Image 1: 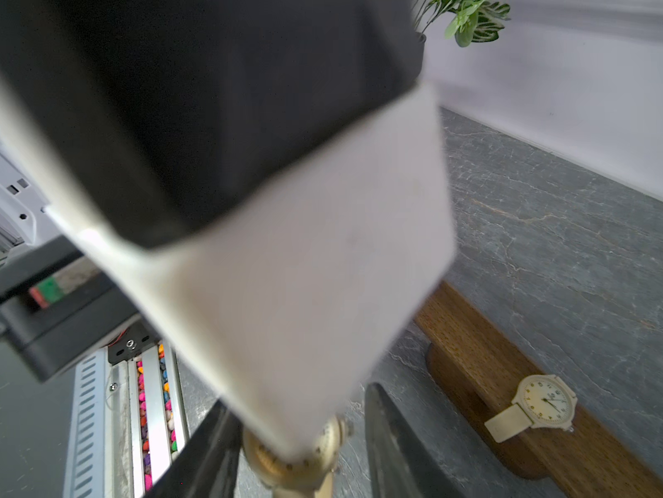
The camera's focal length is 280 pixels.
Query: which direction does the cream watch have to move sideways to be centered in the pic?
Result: Left
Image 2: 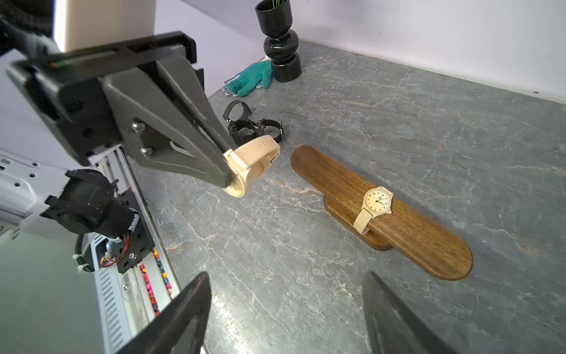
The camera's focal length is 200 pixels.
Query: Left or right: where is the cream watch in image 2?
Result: Right
